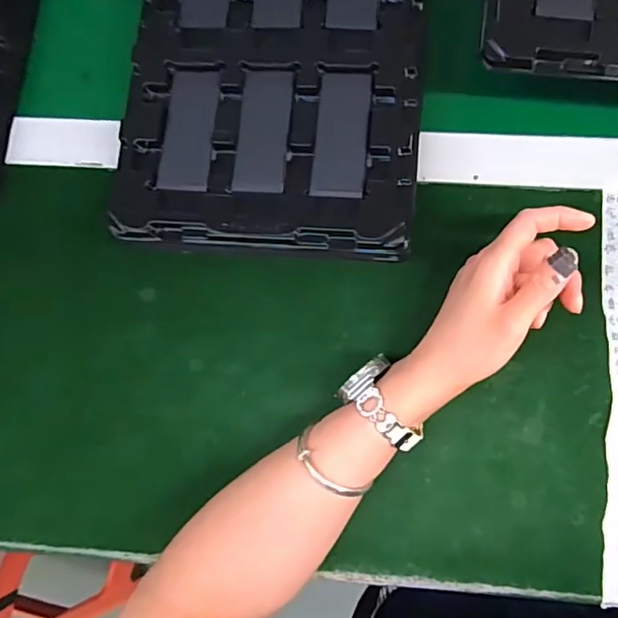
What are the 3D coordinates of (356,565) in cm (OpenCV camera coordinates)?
(3.8, 18.6, 39.6)

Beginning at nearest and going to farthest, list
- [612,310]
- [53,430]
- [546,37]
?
1. [546,37]
2. [612,310]
3. [53,430]

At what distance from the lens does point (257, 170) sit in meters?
0.394

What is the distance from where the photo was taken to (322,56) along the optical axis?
39.0cm

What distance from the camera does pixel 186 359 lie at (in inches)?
17.32

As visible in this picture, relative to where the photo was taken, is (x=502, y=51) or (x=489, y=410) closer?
(x=502, y=51)

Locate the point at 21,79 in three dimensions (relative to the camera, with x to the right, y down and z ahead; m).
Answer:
(-0.233, -0.193, 0.485)

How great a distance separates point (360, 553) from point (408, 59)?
0.363 metres

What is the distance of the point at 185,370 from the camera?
0.439 meters

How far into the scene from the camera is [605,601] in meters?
0.355

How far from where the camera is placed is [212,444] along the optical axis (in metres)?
0.431

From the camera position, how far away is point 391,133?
369 millimetres

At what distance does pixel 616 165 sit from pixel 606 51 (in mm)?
96

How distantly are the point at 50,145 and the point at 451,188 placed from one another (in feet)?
1.079

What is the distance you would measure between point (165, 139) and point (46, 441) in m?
0.255

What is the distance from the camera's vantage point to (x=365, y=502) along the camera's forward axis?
400mm

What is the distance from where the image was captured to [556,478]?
1.208 ft

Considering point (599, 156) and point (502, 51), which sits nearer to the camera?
point (502, 51)

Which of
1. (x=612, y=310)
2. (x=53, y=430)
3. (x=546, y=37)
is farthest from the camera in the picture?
(x=53, y=430)

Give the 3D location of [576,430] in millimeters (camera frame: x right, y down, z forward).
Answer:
(197, 89, 368)

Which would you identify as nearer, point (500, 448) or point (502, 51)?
point (502, 51)

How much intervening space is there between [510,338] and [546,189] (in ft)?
0.470

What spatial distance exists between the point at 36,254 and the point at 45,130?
4.07 inches
